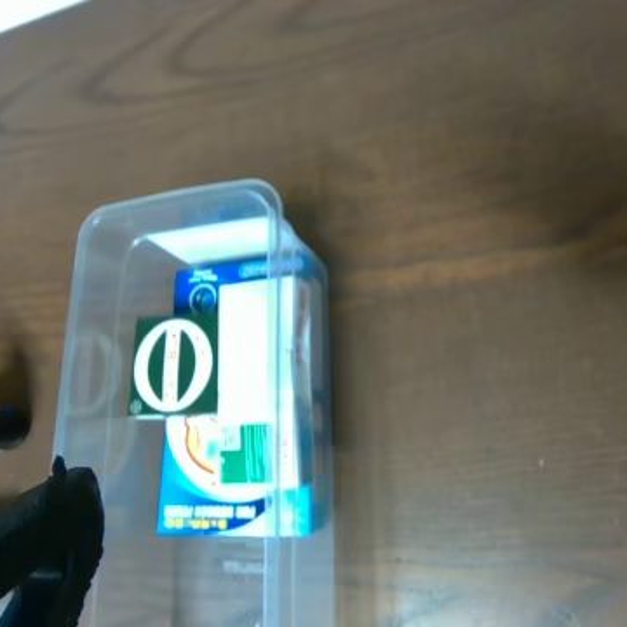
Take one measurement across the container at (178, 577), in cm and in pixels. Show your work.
Physical size ≈ 15.1 cm
Opposite edges: (58, 409), (328, 402)
Size in pixels = sqrt((328 - 58)^2 + (409 - 402)^2) = 270 px
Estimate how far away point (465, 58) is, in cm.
40.1
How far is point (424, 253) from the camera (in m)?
0.38
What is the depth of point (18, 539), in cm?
7.7
